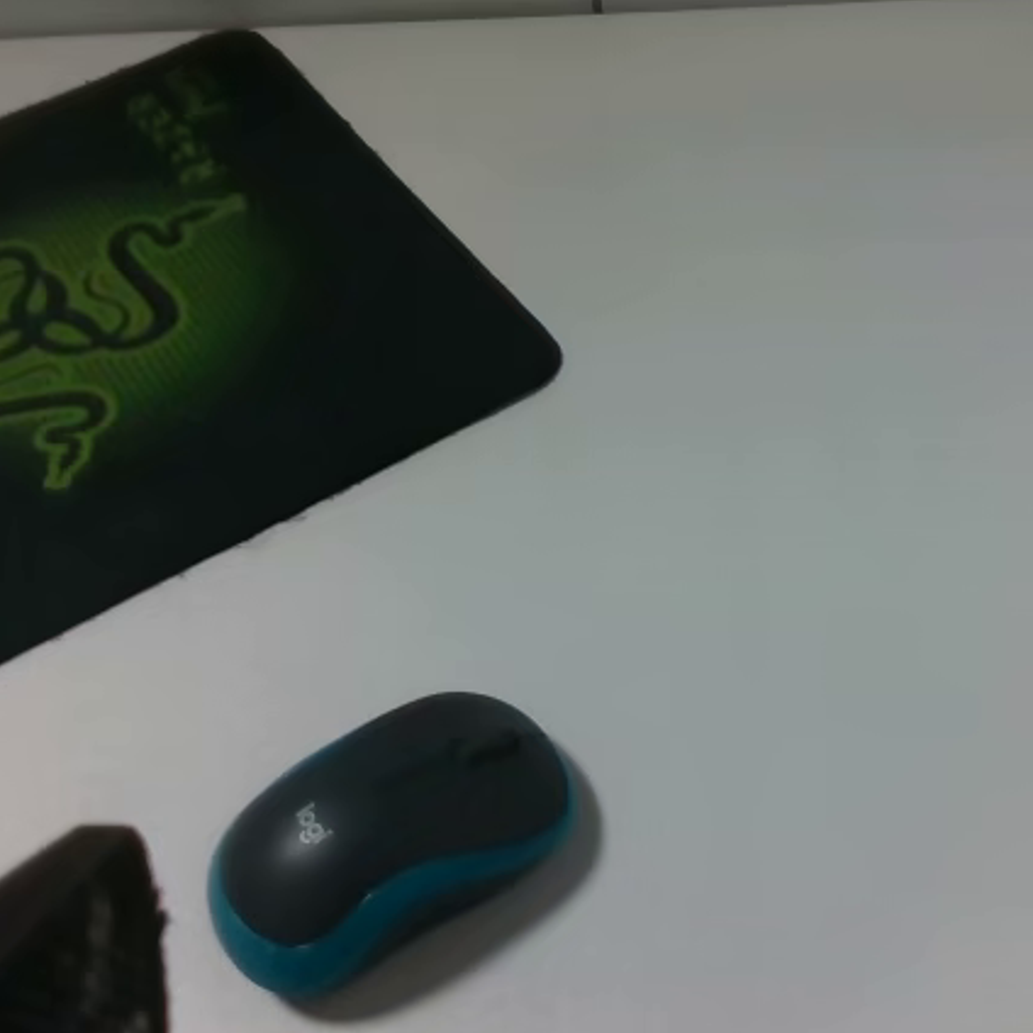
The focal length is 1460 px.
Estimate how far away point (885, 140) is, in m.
0.585
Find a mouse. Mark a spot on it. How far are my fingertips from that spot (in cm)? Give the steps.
Where the fingertips would meet: pixel (722, 929), depth: about 12.0 cm
Mouse: pixel (403, 824), depth: about 37.2 cm
Ahead = object depth - fingertip depth = 37.2 - 12.0 = 25.2 cm
Right of the fingertips: about -7.1 cm
Down from the fingertips: about 3.8 cm
Distance = sqrt(ahead^2 + right^2 + down^2) = sqrt(25.2^2 + (-7.1)^2 + 3.8^2) = 26.5 cm
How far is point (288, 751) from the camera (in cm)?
43.1
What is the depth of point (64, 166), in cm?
60.6
